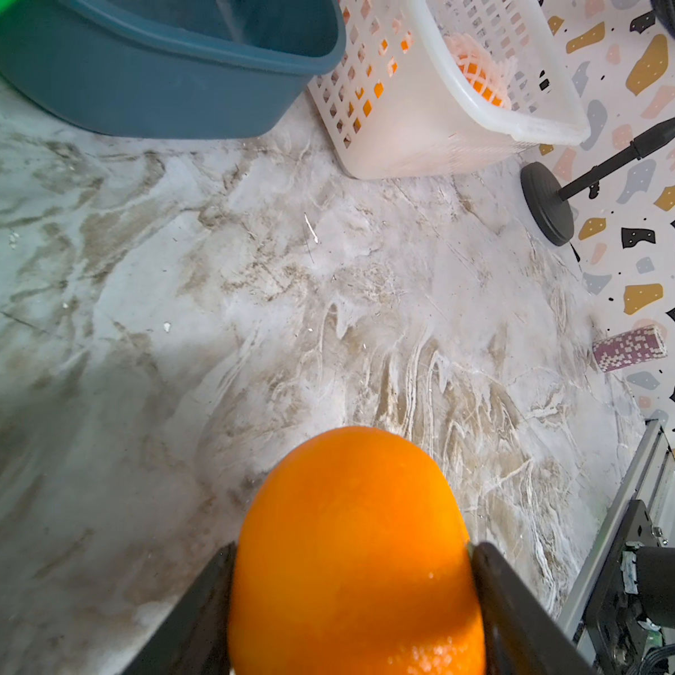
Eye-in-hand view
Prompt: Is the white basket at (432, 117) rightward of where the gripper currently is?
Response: Yes

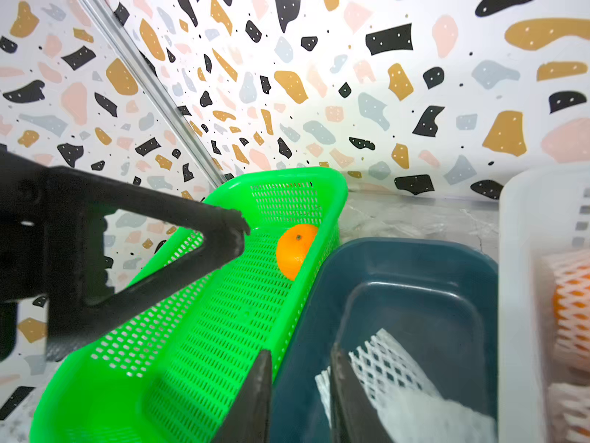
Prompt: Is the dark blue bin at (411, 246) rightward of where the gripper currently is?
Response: Yes

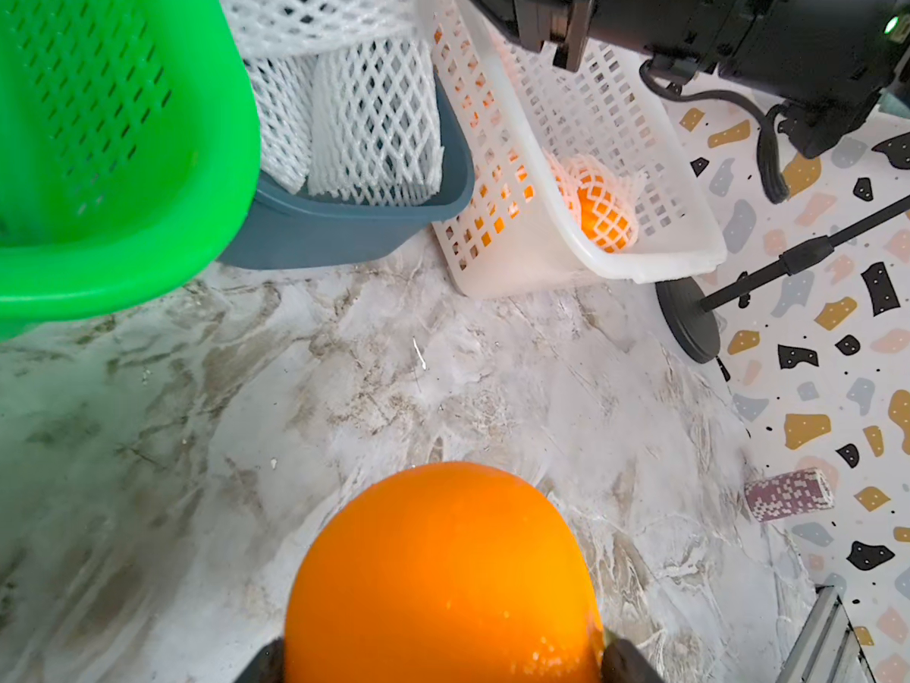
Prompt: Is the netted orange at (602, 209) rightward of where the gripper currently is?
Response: Yes

